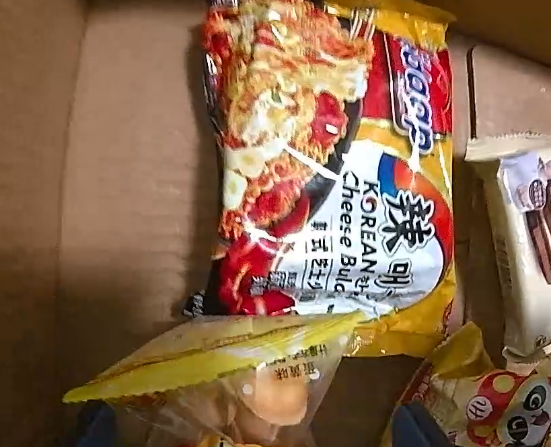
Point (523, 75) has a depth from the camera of 20 cm.
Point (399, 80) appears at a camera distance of 16 cm.
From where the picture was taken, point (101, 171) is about 16 cm away.
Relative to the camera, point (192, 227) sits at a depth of 17 cm.
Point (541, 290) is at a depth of 16 cm.
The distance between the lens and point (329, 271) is 14 cm.
